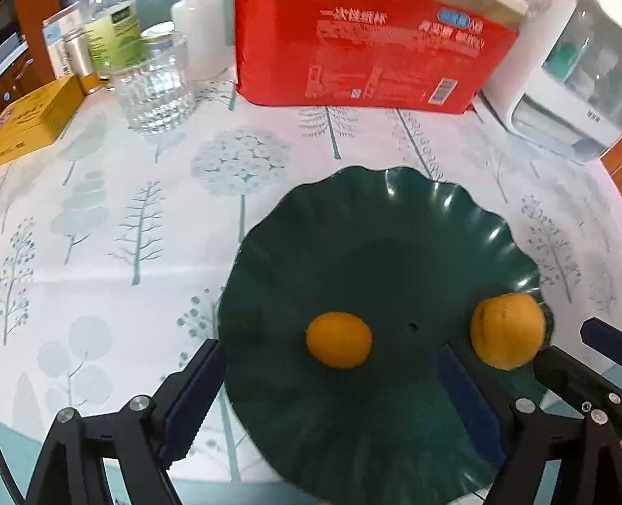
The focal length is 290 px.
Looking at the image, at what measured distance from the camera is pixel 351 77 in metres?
0.245

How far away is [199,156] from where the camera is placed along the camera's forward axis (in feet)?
0.784

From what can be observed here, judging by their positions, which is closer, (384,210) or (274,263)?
(274,263)

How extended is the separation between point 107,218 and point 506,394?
0.280 metres

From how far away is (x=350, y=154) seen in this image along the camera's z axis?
0.255 metres

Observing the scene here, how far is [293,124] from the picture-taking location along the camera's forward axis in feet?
0.876

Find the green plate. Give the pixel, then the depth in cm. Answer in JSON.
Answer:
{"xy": [379, 238], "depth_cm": 20.7}

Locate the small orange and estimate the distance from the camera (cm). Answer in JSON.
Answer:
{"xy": [339, 339], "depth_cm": 15.1}

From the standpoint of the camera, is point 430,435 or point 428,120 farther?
point 428,120

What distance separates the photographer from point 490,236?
208mm

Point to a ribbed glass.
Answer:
[157,90]

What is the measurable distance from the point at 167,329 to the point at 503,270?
0.255 m

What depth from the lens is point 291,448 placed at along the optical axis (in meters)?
0.132

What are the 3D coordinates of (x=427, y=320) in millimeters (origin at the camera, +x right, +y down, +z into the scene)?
(78, 46, 184)

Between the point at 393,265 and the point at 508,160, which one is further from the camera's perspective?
the point at 508,160

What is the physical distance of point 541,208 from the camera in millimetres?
258

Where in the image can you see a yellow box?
(28, 121)

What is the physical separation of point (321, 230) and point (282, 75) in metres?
0.157

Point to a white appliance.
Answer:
[584,71]

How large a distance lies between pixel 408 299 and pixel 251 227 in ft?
0.403

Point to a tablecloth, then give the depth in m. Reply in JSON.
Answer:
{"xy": [93, 228], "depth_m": 0.198}

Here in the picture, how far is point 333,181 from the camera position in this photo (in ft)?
0.674

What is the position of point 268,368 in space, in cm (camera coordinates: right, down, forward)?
(-2.4, 6.5, 15.5)
